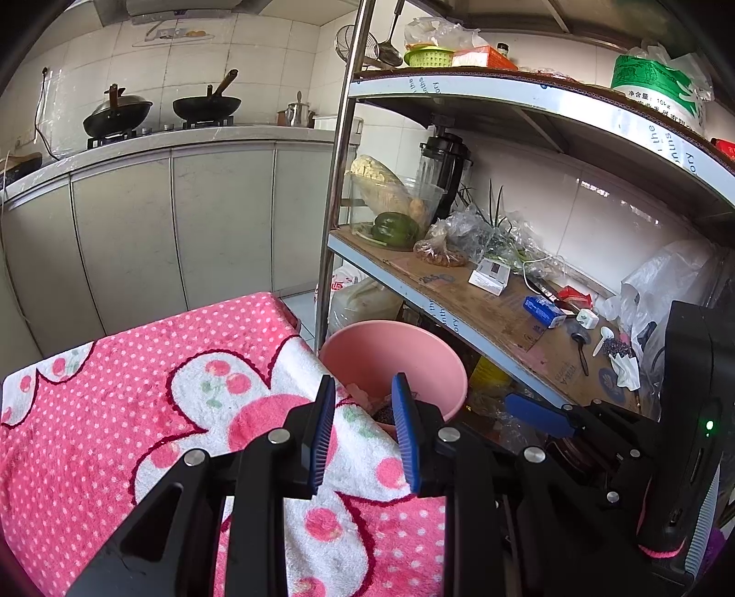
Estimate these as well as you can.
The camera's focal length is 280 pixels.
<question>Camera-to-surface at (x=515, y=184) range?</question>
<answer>roughly 25.8in</answer>
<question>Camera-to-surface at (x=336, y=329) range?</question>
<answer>roughly 30.7in</answer>
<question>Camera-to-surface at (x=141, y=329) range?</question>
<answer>roughly 12.3in</answer>
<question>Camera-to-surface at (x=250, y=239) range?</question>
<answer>roughly 41.0in</answer>
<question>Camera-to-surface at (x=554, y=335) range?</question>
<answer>roughly 16.6in</answer>
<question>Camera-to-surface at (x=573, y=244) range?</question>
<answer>roughly 22.7in</answer>
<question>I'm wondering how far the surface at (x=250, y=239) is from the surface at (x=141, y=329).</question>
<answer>roughly 31.7in</answer>
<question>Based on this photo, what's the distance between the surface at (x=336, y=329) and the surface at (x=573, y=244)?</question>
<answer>roughly 27.2in</answer>
